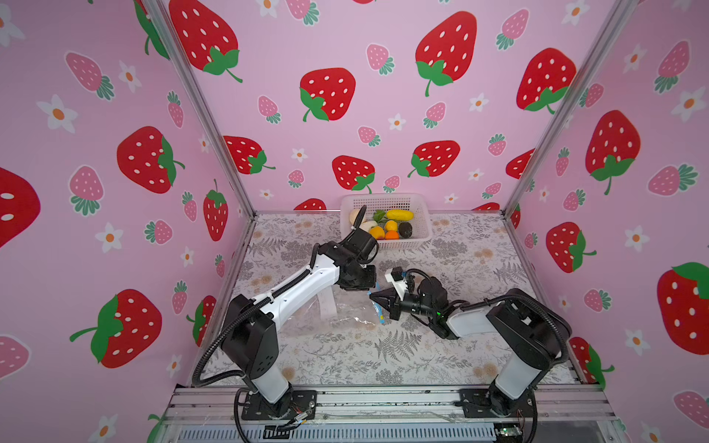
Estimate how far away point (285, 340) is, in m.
0.88
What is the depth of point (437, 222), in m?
1.21
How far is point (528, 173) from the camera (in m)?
1.08
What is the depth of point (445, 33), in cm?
75.8
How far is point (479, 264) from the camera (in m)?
1.07
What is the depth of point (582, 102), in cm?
85.2
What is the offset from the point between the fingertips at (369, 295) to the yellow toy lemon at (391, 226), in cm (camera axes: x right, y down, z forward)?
9.5, -22.9, 29.5
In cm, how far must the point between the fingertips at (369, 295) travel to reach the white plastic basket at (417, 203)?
50.1
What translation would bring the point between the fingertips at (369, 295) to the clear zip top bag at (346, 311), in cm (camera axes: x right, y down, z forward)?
-8.1, 7.7, 10.3
